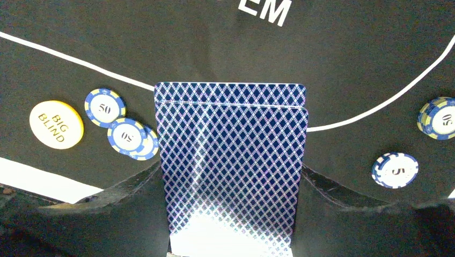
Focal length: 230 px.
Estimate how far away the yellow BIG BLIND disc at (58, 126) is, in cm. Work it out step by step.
Actual span: about 5.1 cm
Opposite edges: (37, 105), (75, 143)
Span in pixels = sqrt((75 - 37)^2 + (143 - 105)^2) = 54 px
Depth = focal length * actual span / span in pixels = 230 * 5.1 / 54 = 21.7 cm
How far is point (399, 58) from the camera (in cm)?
21.1
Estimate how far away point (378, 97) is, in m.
0.223
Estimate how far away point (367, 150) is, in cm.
24.1
